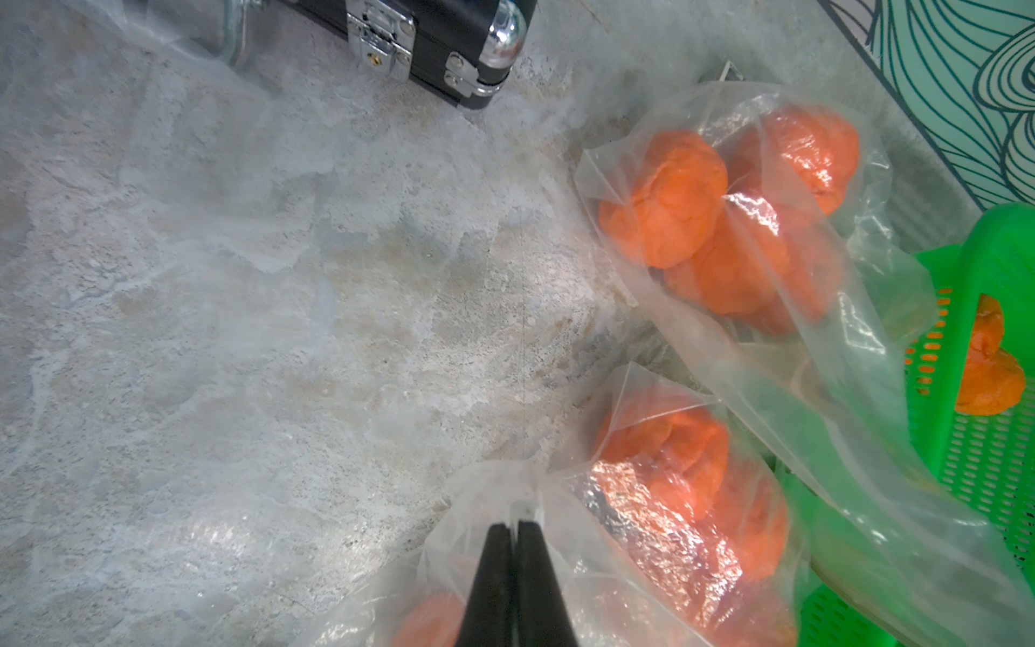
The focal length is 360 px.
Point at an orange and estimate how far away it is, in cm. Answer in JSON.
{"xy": [659, 227], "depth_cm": 18.5}
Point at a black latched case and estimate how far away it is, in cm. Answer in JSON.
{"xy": [447, 43], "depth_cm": 14.5}
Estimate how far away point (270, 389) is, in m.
0.173
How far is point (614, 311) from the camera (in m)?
0.240
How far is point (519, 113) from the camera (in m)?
0.208
